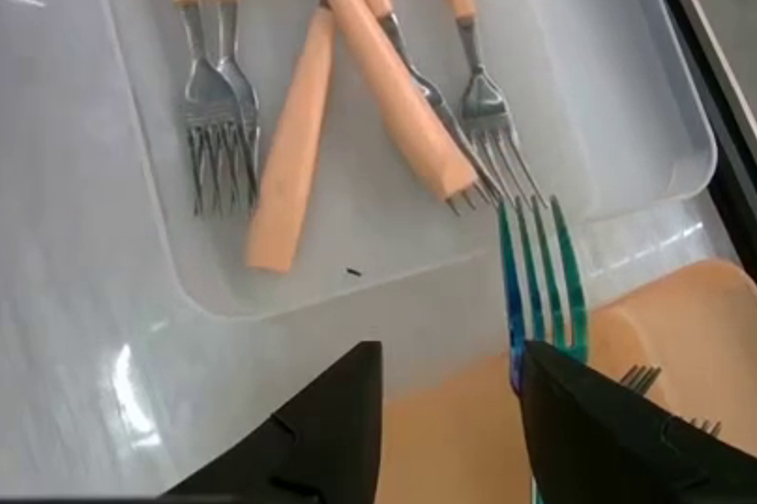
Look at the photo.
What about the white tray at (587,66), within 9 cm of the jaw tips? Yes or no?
No.
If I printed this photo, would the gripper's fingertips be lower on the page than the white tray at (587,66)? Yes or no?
Yes.
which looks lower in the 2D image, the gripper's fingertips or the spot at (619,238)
The gripper's fingertips.
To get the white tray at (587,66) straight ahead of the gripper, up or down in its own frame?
Up.
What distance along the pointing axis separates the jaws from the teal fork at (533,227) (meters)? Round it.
0.09 m.
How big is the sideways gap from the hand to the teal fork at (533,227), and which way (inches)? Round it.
Right 1 in.
